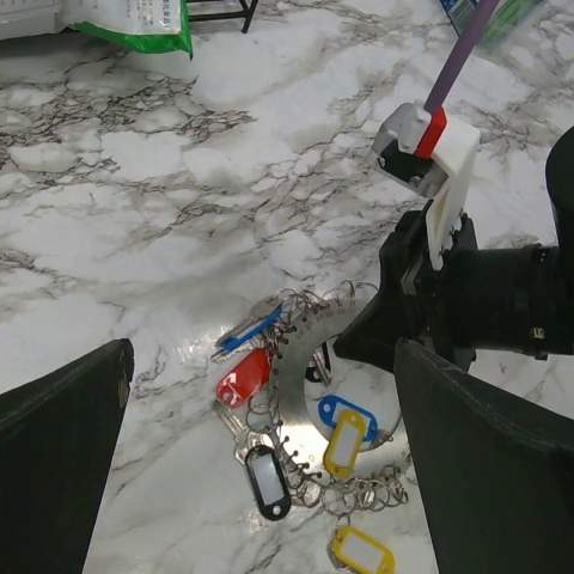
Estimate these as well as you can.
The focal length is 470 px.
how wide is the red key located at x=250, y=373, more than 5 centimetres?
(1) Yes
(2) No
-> 2
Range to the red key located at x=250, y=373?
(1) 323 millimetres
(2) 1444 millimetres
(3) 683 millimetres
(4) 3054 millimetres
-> 1
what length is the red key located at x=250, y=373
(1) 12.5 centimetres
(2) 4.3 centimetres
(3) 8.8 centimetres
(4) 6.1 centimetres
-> 2
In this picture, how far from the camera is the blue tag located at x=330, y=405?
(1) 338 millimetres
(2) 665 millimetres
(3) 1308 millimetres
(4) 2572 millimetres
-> 1
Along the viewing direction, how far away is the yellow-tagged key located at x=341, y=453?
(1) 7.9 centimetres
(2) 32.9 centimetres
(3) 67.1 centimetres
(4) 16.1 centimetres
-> 2
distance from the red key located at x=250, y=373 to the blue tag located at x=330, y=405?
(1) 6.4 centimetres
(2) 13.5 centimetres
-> 1
